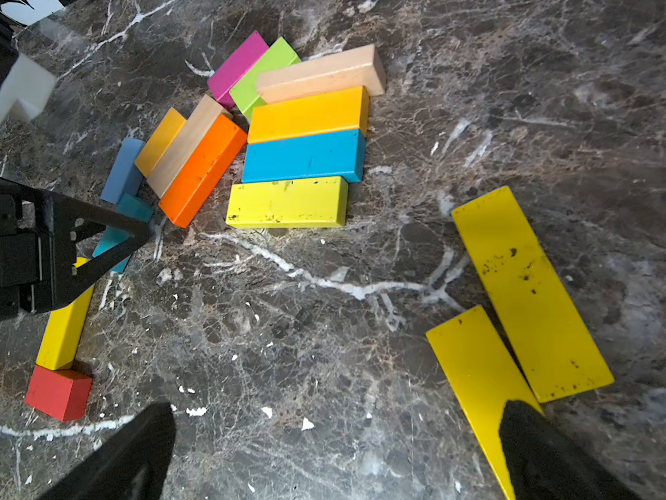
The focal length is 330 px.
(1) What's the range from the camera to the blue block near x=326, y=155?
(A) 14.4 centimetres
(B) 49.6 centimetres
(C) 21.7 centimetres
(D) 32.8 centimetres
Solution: C
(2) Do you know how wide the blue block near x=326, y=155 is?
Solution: 2.9 centimetres
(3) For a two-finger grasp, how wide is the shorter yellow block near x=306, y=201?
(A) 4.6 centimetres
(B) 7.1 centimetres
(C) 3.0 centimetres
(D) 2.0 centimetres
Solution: C
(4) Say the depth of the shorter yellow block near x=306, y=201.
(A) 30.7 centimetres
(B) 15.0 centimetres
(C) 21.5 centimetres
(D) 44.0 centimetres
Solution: C
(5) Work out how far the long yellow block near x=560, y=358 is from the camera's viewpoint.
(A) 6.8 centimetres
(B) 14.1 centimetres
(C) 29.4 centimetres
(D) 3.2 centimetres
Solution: B
